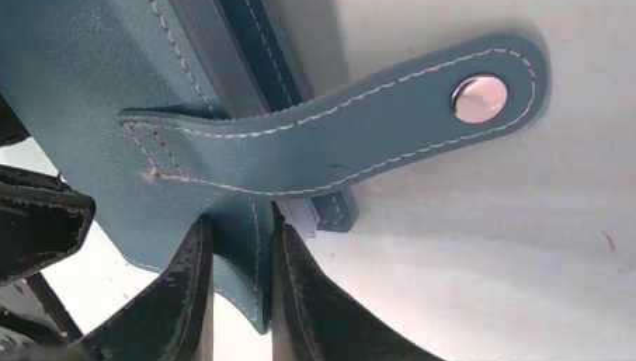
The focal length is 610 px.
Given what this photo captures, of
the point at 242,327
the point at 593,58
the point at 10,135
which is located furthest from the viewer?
the point at 242,327

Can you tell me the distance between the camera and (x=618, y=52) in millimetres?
101

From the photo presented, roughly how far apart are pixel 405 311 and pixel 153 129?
0.285ft

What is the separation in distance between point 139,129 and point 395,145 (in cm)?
5.3

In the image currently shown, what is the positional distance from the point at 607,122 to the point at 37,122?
122 mm

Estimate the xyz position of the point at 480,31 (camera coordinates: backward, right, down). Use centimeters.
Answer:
(-10.8, 2.8, -2.6)

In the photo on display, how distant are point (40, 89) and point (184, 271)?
5.9 centimetres

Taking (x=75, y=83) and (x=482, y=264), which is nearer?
(x=75, y=83)

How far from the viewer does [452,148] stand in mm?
115

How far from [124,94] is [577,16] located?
8.4cm

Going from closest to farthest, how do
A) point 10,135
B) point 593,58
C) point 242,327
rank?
point 593,58 < point 10,135 < point 242,327

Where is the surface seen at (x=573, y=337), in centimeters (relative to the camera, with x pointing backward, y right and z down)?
(-14.8, 5.8, 3.6)

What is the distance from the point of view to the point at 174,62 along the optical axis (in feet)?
0.359

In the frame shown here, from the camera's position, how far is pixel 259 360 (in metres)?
0.228

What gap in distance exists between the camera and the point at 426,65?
4.11 inches

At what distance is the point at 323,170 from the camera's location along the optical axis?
0.115 metres

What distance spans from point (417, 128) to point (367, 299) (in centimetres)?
7.6

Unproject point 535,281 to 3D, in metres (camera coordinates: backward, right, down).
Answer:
(-0.141, 0.048, 0.022)

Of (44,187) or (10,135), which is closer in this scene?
(44,187)

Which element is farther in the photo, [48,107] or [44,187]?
[48,107]

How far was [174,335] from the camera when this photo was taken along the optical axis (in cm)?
7.9

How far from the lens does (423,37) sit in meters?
0.113

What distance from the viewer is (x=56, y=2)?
0.108 metres
